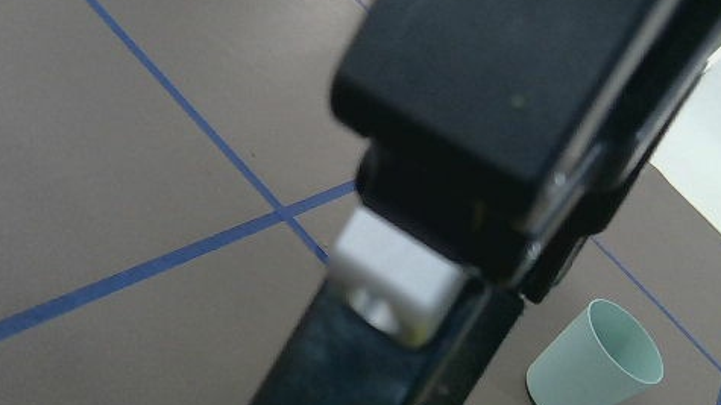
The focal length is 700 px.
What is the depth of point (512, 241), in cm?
8.9
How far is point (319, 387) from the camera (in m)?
0.094
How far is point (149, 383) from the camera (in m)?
0.378
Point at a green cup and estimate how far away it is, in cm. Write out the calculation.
Location: (601, 360)
Opposite edges: (558, 335), (622, 399)
Apparent size = √((622 - 558)² + (399 - 335)²) = 91 px
Actual size ≈ 6.7 cm
Depth = focal length × actual size / apparent size = 700 × 6.7 / 91 = 51.5 cm
